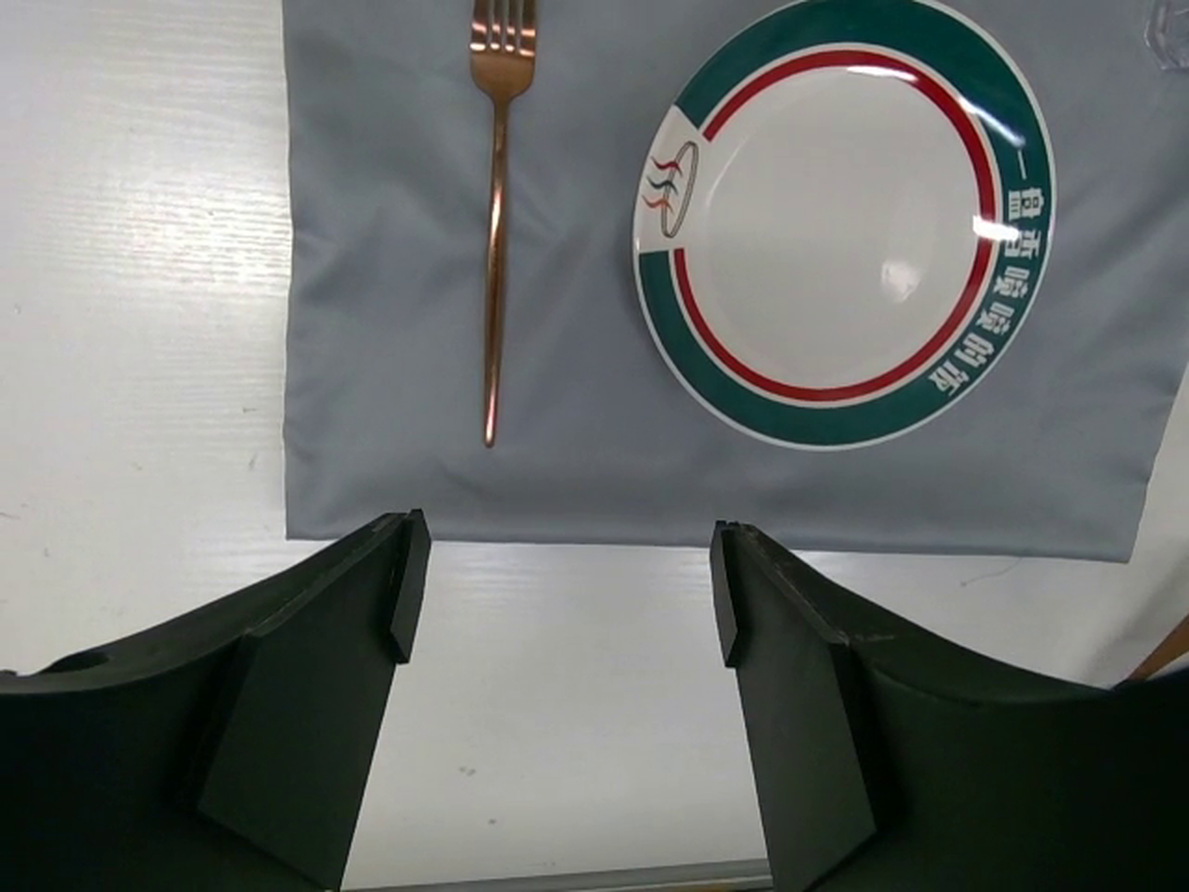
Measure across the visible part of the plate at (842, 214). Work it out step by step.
Actual size ≈ 19.9 cm
Edge pixels: (634, 224), (1052, 224)
Size in pixels = 1052 - 634 = 418 px
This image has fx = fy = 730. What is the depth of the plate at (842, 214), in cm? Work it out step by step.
Distance from the camera = focal length × actual size / size in pixels = 730 × 19.9 / 418 = 34.8 cm
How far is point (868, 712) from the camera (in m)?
0.071
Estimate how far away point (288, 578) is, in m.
0.107
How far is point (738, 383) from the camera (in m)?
0.354
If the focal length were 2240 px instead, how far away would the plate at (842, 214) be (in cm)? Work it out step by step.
Distance from the camera = focal length × actual size / size in pixels = 2240 × 19.9 / 418 = 106.6 cm
